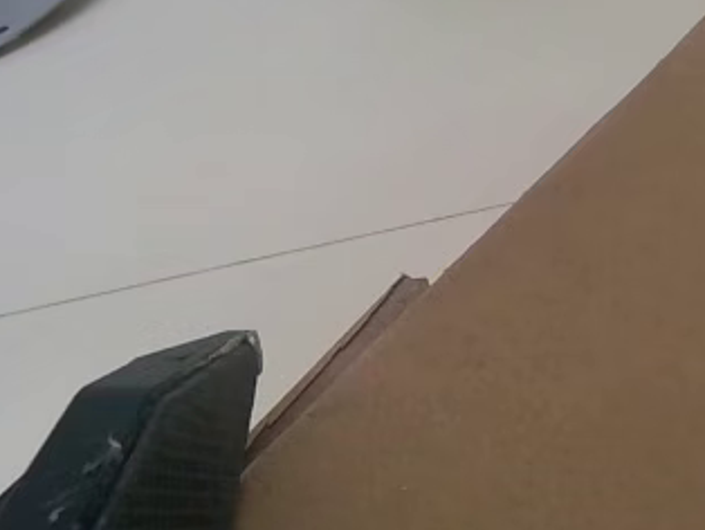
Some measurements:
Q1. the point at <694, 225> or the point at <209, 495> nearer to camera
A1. point at <209, 495>

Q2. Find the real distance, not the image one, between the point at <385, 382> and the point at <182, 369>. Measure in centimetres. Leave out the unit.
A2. 2.8

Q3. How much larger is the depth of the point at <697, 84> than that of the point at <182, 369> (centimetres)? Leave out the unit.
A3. 4.9

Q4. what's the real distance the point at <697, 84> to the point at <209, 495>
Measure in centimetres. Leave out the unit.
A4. 9.7

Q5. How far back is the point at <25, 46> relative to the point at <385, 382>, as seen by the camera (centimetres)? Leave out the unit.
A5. 27.7

